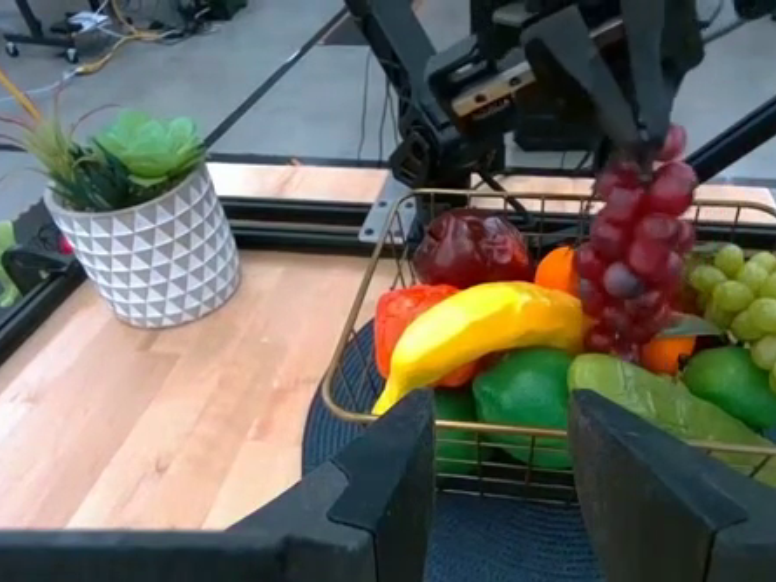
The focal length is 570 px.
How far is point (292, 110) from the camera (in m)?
2.995
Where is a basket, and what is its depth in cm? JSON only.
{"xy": [551, 216], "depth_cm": 58.9}
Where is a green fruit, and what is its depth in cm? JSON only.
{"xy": [722, 375], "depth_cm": 32.0}
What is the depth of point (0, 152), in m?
2.773
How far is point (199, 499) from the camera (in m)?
0.392
